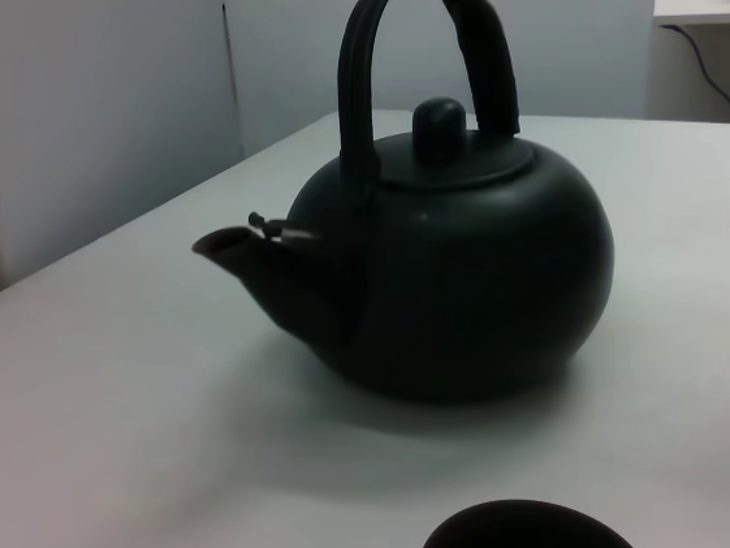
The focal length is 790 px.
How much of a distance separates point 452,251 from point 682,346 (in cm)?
12.9

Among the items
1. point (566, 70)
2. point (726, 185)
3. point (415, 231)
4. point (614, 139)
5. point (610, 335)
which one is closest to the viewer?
point (415, 231)

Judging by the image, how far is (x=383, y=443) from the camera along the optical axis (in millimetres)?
292

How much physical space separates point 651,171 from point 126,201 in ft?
1.23

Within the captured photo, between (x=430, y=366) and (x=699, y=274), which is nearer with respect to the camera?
(x=430, y=366)

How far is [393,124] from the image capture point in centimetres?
69.4

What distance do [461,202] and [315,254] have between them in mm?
54

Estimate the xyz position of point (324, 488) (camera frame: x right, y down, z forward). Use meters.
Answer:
(-0.014, 0.073, 0.272)

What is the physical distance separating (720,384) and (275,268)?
7.14 inches

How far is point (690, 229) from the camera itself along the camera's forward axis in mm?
446

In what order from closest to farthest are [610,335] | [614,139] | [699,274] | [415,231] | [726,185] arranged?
[415,231]
[610,335]
[699,274]
[726,185]
[614,139]

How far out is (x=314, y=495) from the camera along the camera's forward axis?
0.27 m

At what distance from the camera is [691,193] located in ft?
1.62

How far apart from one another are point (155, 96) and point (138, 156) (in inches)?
2.16

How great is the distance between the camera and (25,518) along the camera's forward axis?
0.27 metres

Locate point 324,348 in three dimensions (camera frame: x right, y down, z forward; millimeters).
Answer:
(-15, 27, 290)

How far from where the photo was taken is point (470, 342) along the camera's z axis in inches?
10.95

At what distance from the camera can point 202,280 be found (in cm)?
43.1

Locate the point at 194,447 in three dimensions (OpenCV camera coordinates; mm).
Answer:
(-64, 65, 297)

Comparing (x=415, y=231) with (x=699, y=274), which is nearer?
(x=415, y=231)

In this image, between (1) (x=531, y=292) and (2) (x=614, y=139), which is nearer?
(1) (x=531, y=292)

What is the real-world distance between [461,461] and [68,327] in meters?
0.22

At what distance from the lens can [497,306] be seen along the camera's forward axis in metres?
0.28
